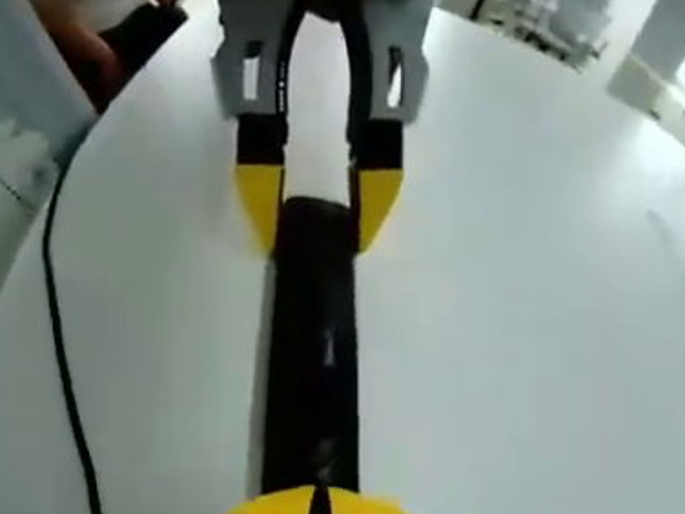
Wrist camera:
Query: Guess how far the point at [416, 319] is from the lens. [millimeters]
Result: 191 mm
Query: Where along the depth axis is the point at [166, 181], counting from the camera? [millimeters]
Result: 211 mm
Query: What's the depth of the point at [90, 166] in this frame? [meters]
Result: 0.207 m
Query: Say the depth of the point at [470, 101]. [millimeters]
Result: 361 mm
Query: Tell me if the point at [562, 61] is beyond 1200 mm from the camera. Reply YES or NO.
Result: YES
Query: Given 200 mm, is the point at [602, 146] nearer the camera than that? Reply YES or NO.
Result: NO
